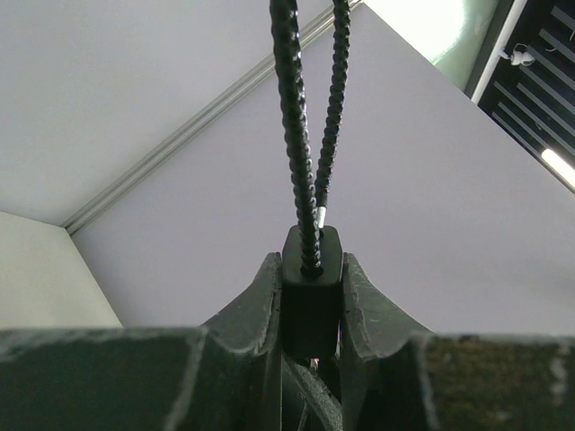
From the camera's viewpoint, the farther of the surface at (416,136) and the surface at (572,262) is the surface at (416,136).
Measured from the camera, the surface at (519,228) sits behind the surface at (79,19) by 5 inches.
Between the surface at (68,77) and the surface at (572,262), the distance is 40 inches.
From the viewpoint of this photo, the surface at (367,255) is 33 inches away.
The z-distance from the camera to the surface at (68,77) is 28 inches.
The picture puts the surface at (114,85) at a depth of 31 inches.
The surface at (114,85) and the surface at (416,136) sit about 25 inches from each other.
